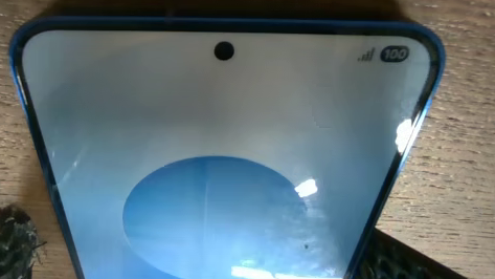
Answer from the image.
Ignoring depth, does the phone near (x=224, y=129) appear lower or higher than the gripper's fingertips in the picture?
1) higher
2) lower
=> 1
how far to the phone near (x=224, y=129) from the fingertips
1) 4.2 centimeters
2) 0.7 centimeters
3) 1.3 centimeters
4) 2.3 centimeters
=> 1
